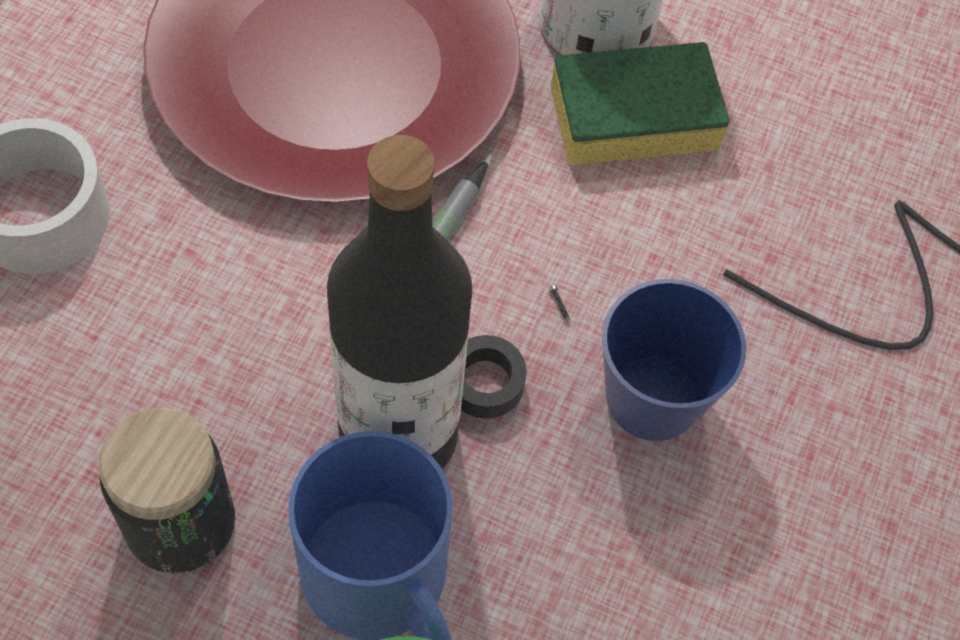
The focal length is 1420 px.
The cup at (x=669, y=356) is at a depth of 93cm.
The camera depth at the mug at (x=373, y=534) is 86cm.
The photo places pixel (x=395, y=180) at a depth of 63cm.
